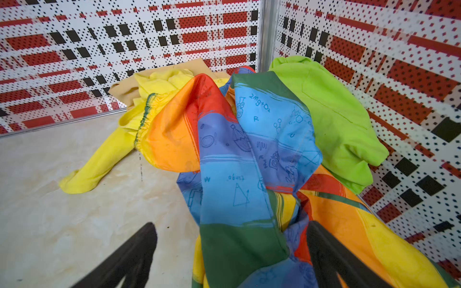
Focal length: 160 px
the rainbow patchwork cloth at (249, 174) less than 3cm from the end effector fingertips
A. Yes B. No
B. No
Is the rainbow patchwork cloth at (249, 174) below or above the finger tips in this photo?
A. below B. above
B. above
